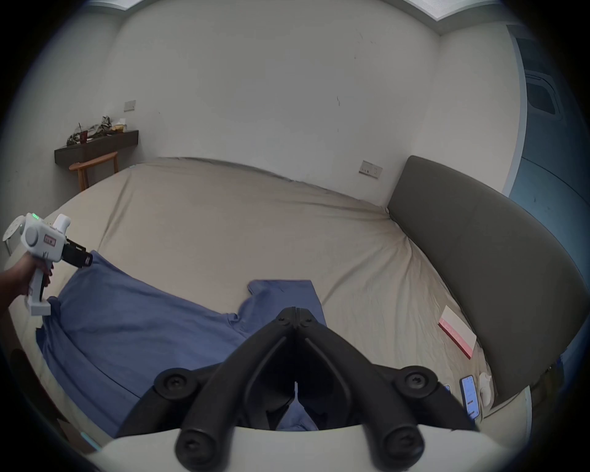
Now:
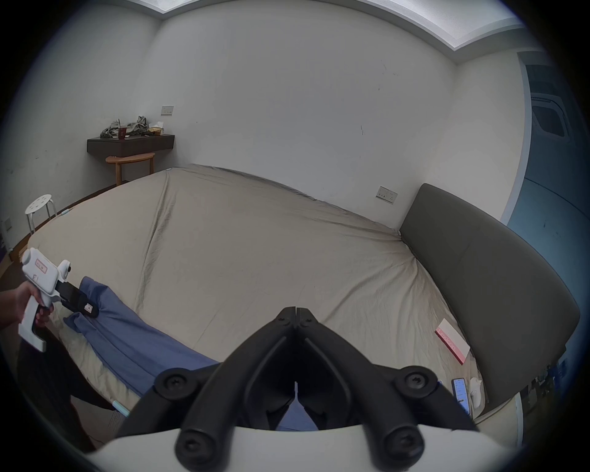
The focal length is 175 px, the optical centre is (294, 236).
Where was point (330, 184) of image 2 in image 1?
[306, 162]
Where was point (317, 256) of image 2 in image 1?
[291, 245]
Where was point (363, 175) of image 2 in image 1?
[342, 150]
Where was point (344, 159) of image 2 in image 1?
[320, 133]
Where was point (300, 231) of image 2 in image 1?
[271, 217]
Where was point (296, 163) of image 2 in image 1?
[267, 143]
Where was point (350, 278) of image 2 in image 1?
[333, 269]
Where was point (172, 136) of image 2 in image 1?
[136, 132]
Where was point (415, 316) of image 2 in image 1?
[415, 308]
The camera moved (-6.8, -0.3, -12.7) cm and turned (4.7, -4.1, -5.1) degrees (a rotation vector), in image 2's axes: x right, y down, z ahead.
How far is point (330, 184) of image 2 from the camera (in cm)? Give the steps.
In image 1: (306, 162)
Lens distortion: small
Corrected for the turn = (306, 162) rotated by (-4.7, 4.1, 5.1) degrees = (324, 180)
Disparity in x = 324 - 330 = -6 px, too small to triangulate
Depth: about 134.3 cm
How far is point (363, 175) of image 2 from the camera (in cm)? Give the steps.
In image 1: (342, 150)
Lens distortion: too large to triangulate
Depth: about 127.2 cm
